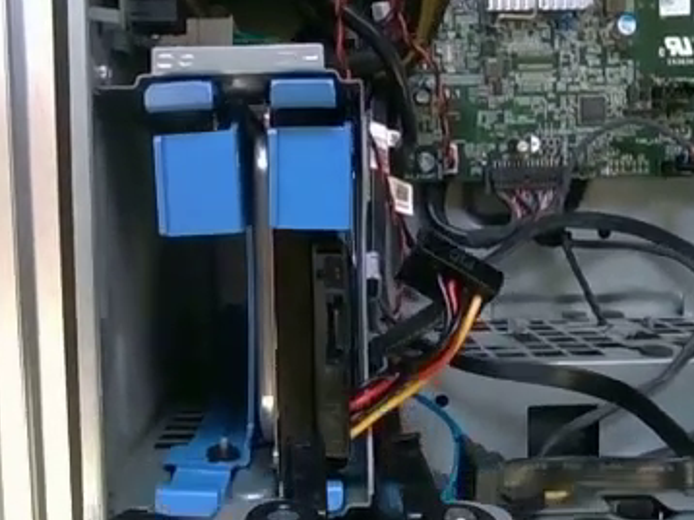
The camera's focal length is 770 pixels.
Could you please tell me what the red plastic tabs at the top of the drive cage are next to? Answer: The plastic tabs at the top of the cage are actually blue, and they sit just below a light grey metal piece.
Quick one: depth of the point near (309, 344)? Answer: In camera coordinates, the point near (309, 344) has a depth of 20.5 centimeters.
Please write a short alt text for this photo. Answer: Open computer case with blue drive brackets and loose cables
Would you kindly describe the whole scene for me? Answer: The photo looks into an open computer case. On the left is a metal bay with blue plastic brackets, and a green circuit board is at the upper right. Black cables and a bundle of red, black, yellow and orange wires run through the middle and right side.
